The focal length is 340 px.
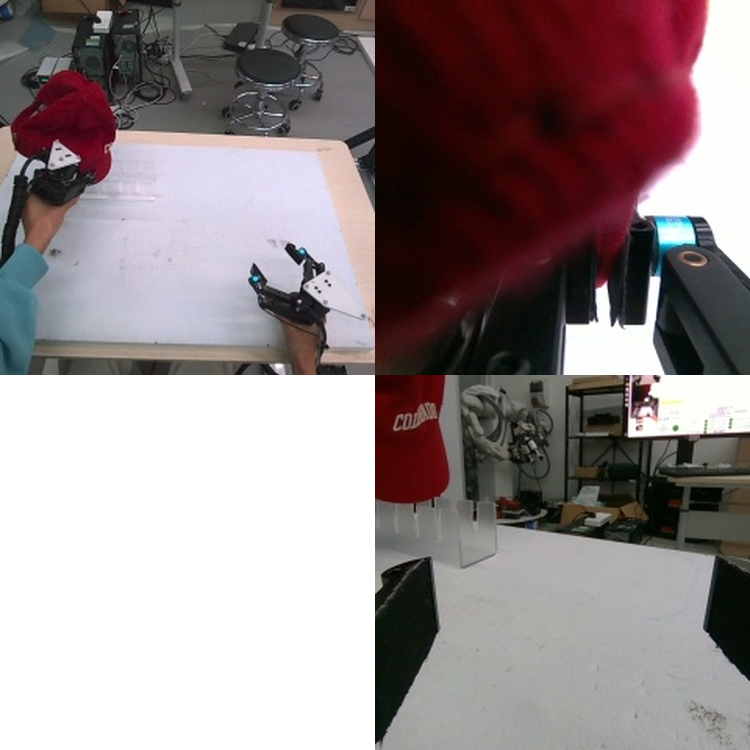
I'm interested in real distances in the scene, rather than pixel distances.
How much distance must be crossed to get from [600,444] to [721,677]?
3367mm

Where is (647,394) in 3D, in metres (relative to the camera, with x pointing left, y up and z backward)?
(-0.370, 0.737, -1.514)

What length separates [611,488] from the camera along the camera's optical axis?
335.2cm

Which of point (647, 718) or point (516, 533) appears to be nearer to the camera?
point (647, 718)

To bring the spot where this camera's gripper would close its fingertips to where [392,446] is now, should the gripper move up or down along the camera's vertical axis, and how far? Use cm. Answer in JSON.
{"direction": "up", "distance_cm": 13.7}

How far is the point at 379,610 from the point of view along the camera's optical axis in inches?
2.64

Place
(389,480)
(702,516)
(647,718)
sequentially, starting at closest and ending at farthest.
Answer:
(647,718) < (389,480) < (702,516)

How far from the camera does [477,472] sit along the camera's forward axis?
10.681ft

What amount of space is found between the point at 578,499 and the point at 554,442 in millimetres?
868

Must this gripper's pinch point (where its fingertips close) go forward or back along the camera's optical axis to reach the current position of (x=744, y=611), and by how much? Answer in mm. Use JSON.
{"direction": "back", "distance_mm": 22}

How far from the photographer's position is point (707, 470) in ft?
4.78

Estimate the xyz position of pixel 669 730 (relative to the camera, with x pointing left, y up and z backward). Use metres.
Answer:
(-0.053, -0.084, -0.175)

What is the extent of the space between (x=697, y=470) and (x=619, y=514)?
1201mm

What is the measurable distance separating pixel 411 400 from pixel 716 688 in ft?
1.25

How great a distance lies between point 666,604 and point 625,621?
5.3cm

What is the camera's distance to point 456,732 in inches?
6.59

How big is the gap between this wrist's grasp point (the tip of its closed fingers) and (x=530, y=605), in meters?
0.20

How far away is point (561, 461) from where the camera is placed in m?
3.50

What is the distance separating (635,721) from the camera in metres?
0.18

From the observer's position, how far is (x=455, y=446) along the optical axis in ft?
7.77

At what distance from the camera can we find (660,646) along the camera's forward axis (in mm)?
247

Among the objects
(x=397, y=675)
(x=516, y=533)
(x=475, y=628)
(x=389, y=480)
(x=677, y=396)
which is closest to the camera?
(x=397, y=675)

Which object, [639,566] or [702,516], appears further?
[702,516]

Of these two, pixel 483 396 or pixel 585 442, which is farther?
pixel 585 442

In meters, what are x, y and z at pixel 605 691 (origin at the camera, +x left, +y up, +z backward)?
(-0.025, -0.075, -0.199)

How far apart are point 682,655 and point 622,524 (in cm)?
177.9

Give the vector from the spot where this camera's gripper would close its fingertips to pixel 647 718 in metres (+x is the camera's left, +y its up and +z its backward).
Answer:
(-0.045, -0.075, -0.069)
